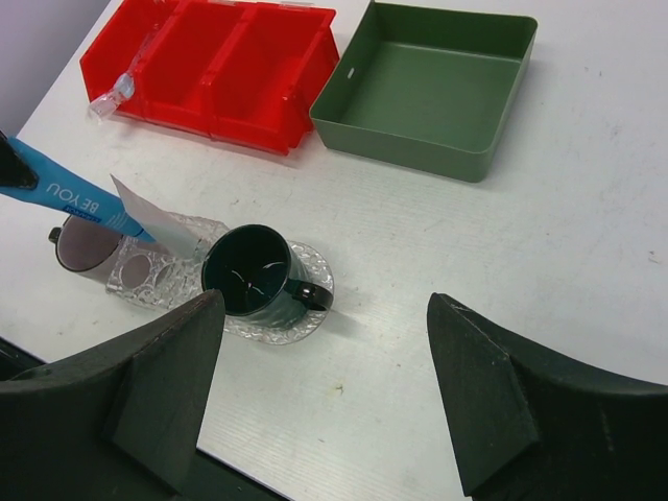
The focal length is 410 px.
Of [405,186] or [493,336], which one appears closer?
[493,336]

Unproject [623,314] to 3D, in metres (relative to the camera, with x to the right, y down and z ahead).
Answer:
(0.257, 0.058, 0.358)

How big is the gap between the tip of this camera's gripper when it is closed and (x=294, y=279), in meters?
0.221

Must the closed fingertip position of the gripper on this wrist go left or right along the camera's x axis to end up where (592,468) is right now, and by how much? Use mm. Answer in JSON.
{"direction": "right", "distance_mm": 41}

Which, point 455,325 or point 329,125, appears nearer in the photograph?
point 455,325

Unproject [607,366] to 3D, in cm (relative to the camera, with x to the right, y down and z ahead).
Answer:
(23.5, 10.0, 34.6)

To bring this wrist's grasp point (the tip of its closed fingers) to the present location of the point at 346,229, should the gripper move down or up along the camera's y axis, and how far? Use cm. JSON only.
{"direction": "up", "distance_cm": 4.1}

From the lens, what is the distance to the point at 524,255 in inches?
15.72

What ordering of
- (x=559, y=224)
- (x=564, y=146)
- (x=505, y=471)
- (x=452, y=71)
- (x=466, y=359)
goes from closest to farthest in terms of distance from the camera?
(x=505, y=471), (x=466, y=359), (x=559, y=224), (x=564, y=146), (x=452, y=71)

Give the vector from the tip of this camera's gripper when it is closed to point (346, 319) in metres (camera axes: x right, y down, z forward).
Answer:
(0.017, 0.054, 0.272)

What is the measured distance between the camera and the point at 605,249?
15.03 inches

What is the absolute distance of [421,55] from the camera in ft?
1.727

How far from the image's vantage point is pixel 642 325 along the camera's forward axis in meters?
0.351

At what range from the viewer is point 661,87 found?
42.8cm

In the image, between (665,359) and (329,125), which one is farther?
(329,125)

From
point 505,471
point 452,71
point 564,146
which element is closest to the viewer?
point 505,471

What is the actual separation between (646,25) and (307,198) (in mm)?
431

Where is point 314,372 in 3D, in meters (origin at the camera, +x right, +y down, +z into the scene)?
(-0.017, 0.123, 0.410)

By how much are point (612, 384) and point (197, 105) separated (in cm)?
62.7

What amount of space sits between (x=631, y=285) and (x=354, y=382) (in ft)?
0.878

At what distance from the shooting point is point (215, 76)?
499 mm

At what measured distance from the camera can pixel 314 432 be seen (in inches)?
15.29

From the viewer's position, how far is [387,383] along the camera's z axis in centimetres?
38.7

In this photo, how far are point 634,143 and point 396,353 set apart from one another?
0.322m

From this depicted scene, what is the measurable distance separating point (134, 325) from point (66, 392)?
1.558 feet

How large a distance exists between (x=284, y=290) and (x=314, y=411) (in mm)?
130

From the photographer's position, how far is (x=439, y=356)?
131 mm
